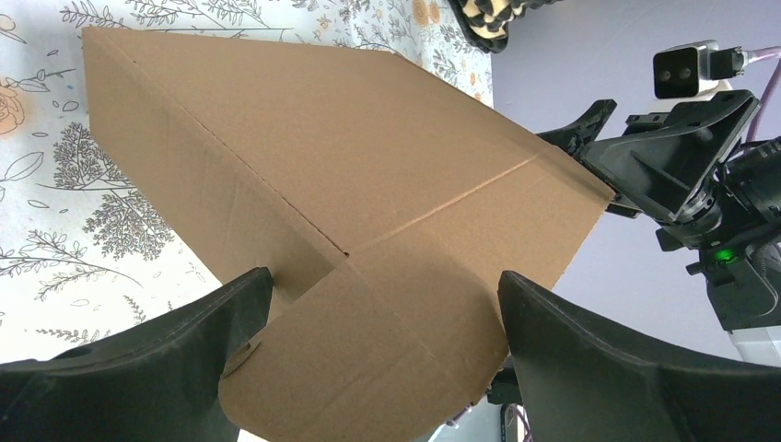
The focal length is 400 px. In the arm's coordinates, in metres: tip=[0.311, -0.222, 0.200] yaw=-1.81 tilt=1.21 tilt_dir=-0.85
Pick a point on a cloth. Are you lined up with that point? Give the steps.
Cloth: pixel (101, 269)
Going straight down, the gripper lands at: (386, 274)
Error right in the image ≈ -0.024 m
Error up in the image ≈ -0.008 m
Image right, in the arm's axes = (cos(yaw), sin(yaw)) = (cos(-1.81), sin(-1.81)) = (-0.237, -0.972)
Image up, in the arm's axes = (-sin(yaw), cos(yaw)) = (0.972, -0.237)
Move = error right × image right + error up × image up = -0.024 × (-0.237, -0.972) + (-0.008) × (0.972, -0.237) = (-0.002, 0.025) m
Goal = tip + move = (0.311, -0.222) + (-0.002, 0.025) = (0.309, -0.197) m
Length of the move = √((-0.002)² + 0.025²) = 0.025 m
Lined up (within 0.02 m)? 0.025 ≥ 0.02, so no
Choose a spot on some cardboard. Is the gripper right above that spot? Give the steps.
Cardboard: pixel (329, 170)
Going straight down, the gripper lands at: (386, 274)
Error right in the image ≈ 0.002 m
Error up in the image ≈ 0.042 m
Image right, in the arm's axes = (cos(yaw), sin(yaw)) = (cos(-1.81), sin(-1.81)) = (-0.237, -0.972)
Image up, in the arm's axes = (-sin(yaw), cos(yaw)) = (0.972, -0.237)
Move = error right × image right + error up × image up = 0.002 × (-0.237, -0.972) + 0.042 × (0.972, -0.237) = (0.040, -0.012) m
Goal = tip + move = (0.311, -0.222) + (0.040, -0.012) = (0.351, -0.234) m
Length of the move = √(0.040² + (-0.012)²) = 0.042 m
Lined up (within 0.02 m)? 0.042 ≥ 0.02, so no
